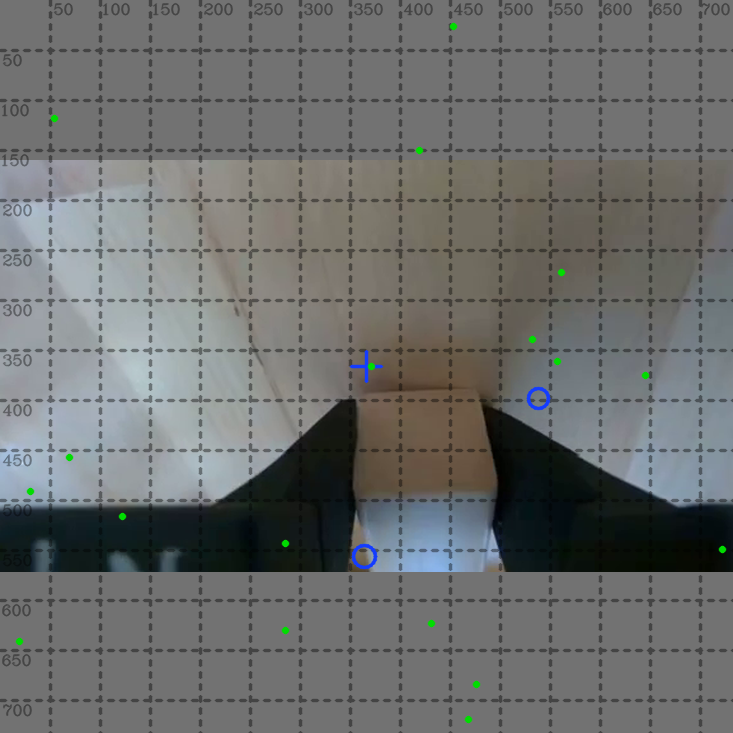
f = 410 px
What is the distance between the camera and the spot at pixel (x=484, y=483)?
The depth is 7.8cm.
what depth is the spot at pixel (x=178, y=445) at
The camera is 11.3cm from the spot at pixel (x=178, y=445).
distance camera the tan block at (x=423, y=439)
About 8.4cm from the camera.
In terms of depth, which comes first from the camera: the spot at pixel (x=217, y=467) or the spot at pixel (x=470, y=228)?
The spot at pixel (x=470, y=228), by the look of it.
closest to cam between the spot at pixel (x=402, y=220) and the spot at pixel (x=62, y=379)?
It's the spot at pixel (x=402, y=220).
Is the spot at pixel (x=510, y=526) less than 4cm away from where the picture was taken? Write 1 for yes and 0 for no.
0
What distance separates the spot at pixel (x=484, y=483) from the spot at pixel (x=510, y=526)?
Approximately 1.0cm.
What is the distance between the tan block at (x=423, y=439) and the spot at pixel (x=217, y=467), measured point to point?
Around 6.5cm.
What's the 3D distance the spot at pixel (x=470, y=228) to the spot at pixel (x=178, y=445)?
It comes to 9.4cm.
